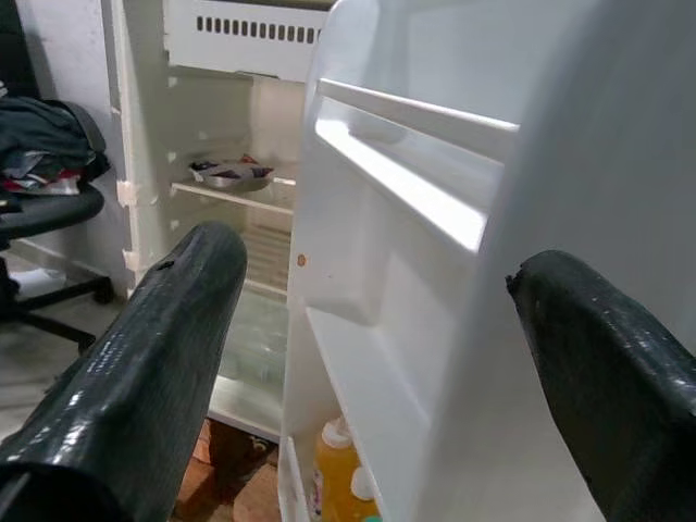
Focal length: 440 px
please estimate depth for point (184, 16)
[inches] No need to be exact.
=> 25 in
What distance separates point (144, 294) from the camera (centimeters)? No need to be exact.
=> 7 cm
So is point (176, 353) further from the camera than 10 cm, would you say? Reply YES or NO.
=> NO
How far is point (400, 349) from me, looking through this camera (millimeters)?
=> 402 mm
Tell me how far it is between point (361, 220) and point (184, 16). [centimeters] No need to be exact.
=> 44 cm
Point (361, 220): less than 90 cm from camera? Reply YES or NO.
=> YES
